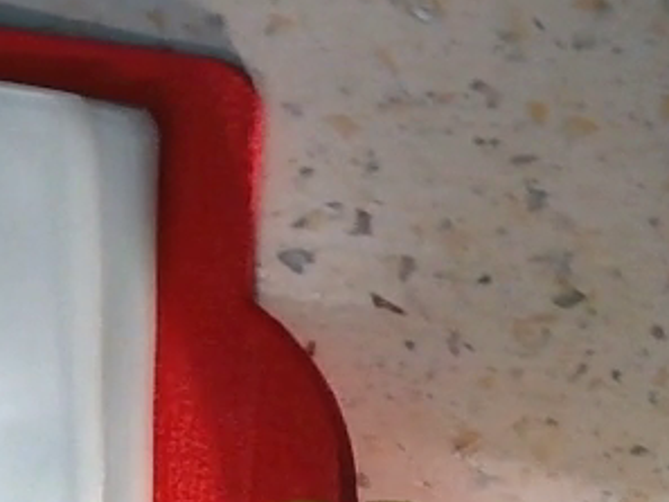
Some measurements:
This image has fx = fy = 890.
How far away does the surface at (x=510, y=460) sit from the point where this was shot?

105 millimetres

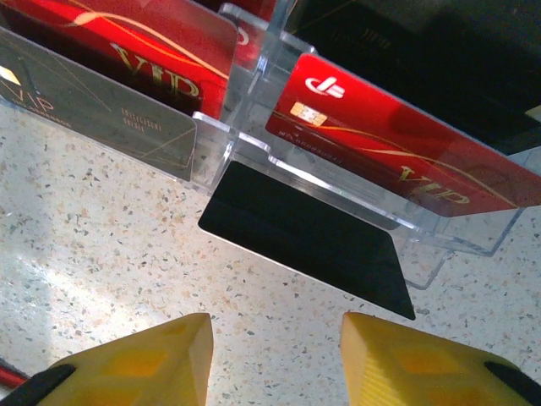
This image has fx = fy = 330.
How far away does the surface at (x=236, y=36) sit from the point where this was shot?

84 millimetres

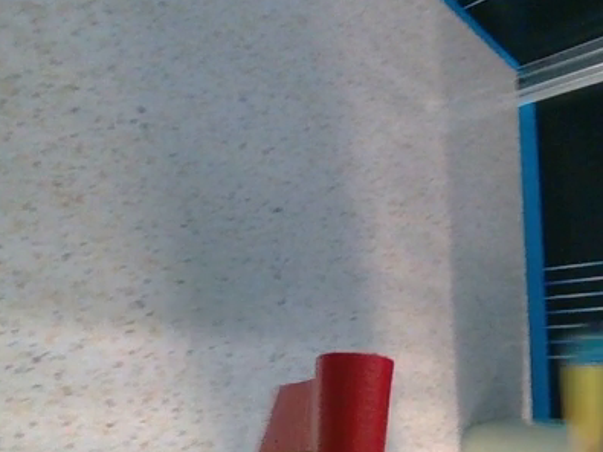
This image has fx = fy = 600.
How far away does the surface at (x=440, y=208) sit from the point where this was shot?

557 millimetres

